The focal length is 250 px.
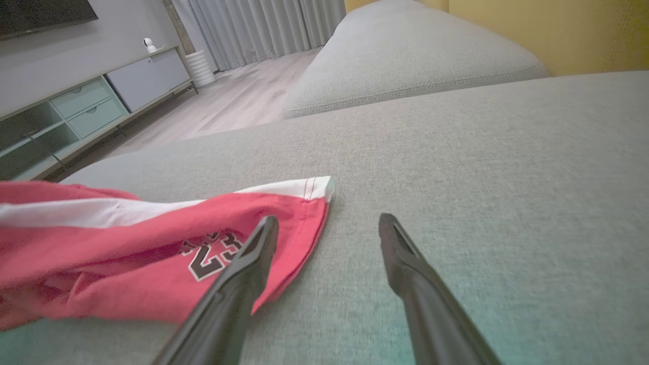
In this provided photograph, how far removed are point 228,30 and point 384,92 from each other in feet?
12.276

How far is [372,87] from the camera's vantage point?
1.668 feet

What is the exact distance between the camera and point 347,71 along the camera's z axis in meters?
0.569

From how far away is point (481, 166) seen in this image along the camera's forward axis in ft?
0.604

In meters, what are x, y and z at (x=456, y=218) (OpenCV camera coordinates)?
(0.082, 0.009, 0.155)

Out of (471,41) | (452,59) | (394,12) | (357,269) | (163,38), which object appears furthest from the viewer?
(163,38)

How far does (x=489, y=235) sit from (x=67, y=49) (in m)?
2.963

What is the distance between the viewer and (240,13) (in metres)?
3.127

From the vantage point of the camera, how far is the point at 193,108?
2.254 metres

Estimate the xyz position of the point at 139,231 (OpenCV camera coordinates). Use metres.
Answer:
(-0.123, 0.019, 0.163)

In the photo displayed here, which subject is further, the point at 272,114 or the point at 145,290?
the point at 272,114

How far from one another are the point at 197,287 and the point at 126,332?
7.0 centimetres

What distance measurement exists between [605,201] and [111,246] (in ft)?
1.001

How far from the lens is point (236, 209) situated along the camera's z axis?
0.167 meters

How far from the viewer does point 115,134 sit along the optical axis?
2083mm

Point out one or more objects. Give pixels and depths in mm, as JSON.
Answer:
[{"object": "shorts", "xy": [127, 253], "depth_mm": 159}]

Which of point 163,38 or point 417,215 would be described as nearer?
point 417,215

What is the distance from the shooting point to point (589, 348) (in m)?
0.096
